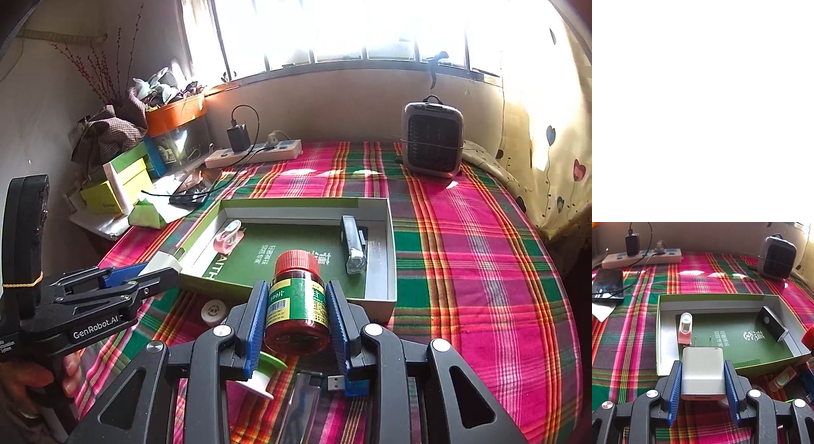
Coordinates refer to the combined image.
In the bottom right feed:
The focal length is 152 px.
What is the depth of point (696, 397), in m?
0.100
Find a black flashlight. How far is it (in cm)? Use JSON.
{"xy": [772, 322], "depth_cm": 24.5}
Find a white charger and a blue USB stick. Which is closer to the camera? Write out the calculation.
White charger: at (703, 370), depth ≈ 10.6 cm
Blue USB stick: at (810, 386), depth ≈ 17.4 cm
Comparison: 10.6 < 17.4
Closer to the camera: white charger
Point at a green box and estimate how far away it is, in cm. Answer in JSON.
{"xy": [663, 330], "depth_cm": 23.2}
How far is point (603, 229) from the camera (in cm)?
42.6
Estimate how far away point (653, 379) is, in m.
0.175
